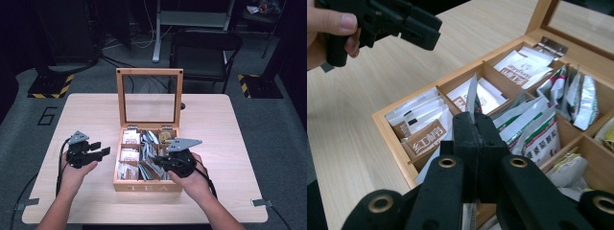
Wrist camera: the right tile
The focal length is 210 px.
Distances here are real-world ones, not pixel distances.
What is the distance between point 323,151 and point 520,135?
0.271m

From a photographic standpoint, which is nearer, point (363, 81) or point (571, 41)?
point (571, 41)

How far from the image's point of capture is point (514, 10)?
0.497m

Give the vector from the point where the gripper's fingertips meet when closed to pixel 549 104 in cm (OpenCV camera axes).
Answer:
(8.3, -1.6, 9.6)

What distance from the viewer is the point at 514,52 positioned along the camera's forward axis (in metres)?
0.282

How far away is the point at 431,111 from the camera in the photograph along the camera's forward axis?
23.6 centimetres

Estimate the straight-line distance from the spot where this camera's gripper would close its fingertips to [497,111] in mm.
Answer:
101

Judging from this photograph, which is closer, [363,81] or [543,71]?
[543,71]

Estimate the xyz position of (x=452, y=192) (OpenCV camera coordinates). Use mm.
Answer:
(-2, 21, 57)

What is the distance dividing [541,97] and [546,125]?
29 mm

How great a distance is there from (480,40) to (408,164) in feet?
1.064

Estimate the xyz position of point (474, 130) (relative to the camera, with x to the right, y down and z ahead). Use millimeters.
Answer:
(6, 7, 92)

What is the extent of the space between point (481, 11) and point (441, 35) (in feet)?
0.427

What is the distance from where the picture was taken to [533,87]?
22.8 centimetres

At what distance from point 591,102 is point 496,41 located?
261 mm

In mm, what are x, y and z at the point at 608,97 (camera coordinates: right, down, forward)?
(153, -18, 221)

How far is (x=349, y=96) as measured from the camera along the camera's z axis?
0.359m

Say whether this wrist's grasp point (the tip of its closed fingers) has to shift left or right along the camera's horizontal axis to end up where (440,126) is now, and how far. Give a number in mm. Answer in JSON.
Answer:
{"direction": "left", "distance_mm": 26}

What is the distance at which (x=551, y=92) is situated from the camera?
221mm

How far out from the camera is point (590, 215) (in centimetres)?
5.5

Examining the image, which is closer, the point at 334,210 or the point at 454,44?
the point at 334,210

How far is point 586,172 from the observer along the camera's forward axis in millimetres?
203

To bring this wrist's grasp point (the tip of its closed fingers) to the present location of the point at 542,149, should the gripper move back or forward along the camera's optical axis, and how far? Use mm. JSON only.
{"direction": "forward", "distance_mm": 81}

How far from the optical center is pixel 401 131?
23.2cm

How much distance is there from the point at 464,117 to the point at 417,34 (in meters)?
0.150

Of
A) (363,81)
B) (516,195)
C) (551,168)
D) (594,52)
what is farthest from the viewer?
(363,81)

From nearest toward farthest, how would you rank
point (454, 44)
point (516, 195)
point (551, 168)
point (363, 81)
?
point (516, 195)
point (551, 168)
point (363, 81)
point (454, 44)
